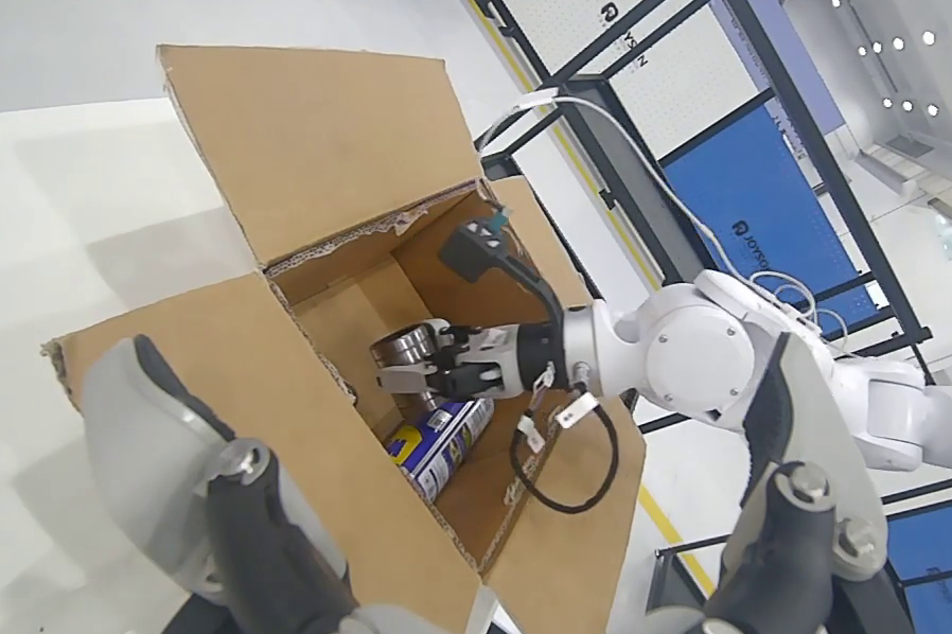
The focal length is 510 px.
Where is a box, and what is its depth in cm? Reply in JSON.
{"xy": [345, 168], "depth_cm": 34.8}
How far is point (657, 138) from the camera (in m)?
3.016
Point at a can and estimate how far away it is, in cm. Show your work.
Location: (429, 447)
Opposite edges: (416, 420), (465, 454)
Apparent span = √((465 − 416)² + (454 − 420)²) = 60 px
Actual span ≈ 5.6 cm
Depth = focal length × actual span / apparent span = 510 × 5.6 / 60 = 47.6 cm
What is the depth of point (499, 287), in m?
0.568
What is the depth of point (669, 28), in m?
1.179
